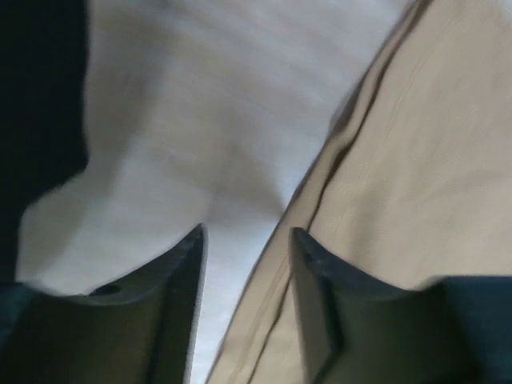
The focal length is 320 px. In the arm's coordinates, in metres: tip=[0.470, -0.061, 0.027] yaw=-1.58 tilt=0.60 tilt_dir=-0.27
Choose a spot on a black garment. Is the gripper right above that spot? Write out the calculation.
Black garment: pixel (43, 151)
Where the gripper would land: (245, 222)
Offset right in the picture ~ -0.087 m
Offset up in the picture ~ 0.038 m
Picture right, in the arm's axes = (cos(yaw), sin(yaw)) = (cos(-1.58), sin(-1.58)) = (-0.009, -1.000)
Picture up, in the arm's axes = (-sin(yaw), cos(yaw)) = (1.000, -0.009)
Move = offset right * picture right + offset up * picture up = -0.087 * (-0.009, -1.000) + 0.038 * (1.000, -0.009) = (0.039, 0.087) m
New position = tip + move = (0.470, -0.061) + (0.039, 0.087) = (0.509, 0.026) m
Distance to move = sqrt(0.039**2 + 0.087**2) = 0.095 m
Lined up (within 0.02 m)? 0.095 >= 0.02, so no
